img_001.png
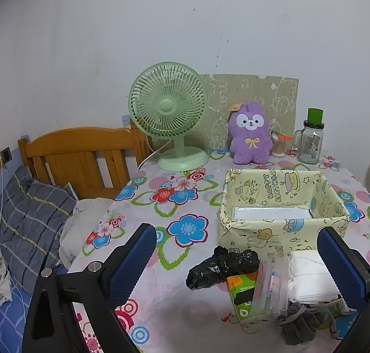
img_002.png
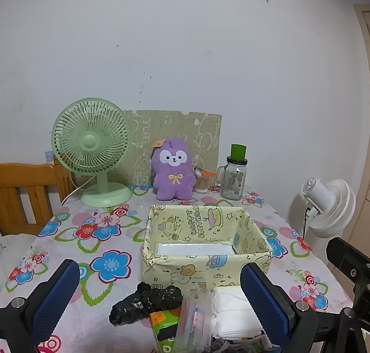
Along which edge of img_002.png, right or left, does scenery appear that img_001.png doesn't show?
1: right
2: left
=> 1
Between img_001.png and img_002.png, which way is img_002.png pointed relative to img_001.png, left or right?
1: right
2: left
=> 1
